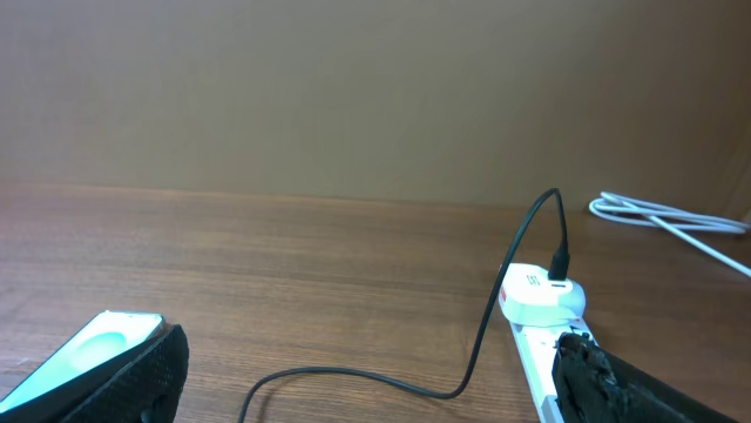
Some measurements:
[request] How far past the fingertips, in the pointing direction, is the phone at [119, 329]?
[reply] It's 19.6 centimeters.
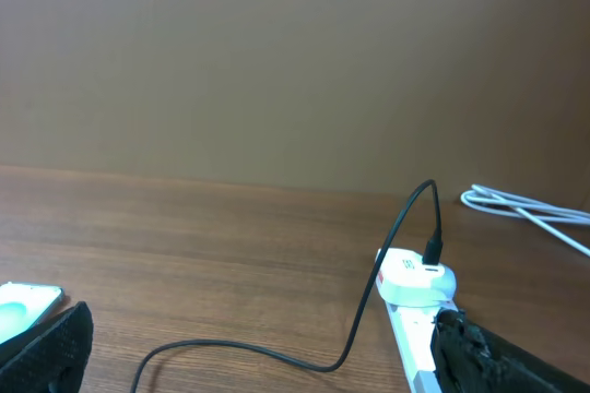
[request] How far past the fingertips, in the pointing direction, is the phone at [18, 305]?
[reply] It's 18.9 centimeters.
